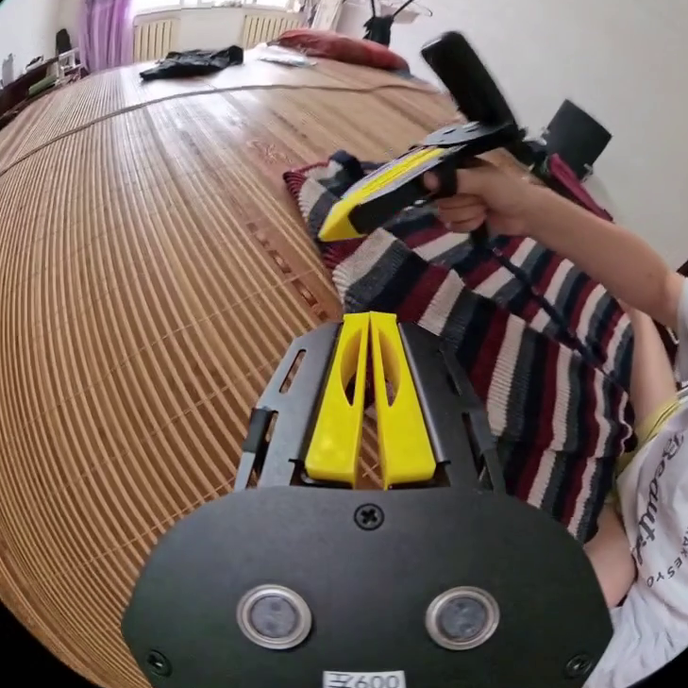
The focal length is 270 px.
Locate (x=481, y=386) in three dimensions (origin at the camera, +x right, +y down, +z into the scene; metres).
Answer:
(0.215, 0.071, 0.383)

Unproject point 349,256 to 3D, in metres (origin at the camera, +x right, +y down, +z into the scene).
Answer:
(0.008, -0.139, 0.405)

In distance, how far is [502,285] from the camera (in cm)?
49.9

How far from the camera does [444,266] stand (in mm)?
475

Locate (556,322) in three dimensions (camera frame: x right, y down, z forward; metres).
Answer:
(0.498, -0.038, 0.499)

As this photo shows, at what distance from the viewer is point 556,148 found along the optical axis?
1783 mm

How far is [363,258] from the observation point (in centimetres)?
41.2

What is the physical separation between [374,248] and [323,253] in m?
0.088

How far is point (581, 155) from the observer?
5.379 ft

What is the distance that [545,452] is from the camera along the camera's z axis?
0.356 meters

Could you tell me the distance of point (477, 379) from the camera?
1.271ft

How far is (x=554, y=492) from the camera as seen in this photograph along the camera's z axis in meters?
0.330

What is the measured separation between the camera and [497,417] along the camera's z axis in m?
0.362

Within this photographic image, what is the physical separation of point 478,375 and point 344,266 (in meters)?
0.275

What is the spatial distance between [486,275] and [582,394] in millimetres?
339
